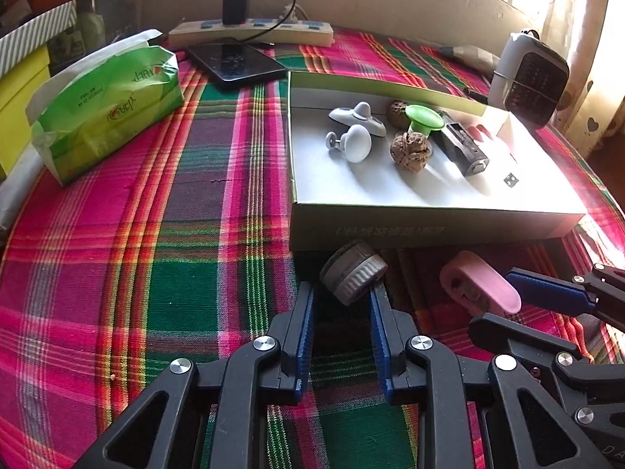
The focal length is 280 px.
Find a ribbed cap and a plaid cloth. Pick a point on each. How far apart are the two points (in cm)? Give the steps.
Ribbed cap: pixel (353, 270), depth: about 11.6 cm
Plaid cloth: pixel (159, 273), depth: about 11.8 cm
Gap in the image plane: about 9.8 cm
Depth gap = 11.8 - 11.6 = 0.2 cm
Total distance = sqrt(gap in the image plane^2 + depth gap^2) = sqrt(9.8^2 + 0.2^2) = 9.8 cm
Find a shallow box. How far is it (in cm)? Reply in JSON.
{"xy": [430, 223], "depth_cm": 13.7}
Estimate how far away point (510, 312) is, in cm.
11.4
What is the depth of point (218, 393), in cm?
6.3
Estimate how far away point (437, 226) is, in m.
0.140
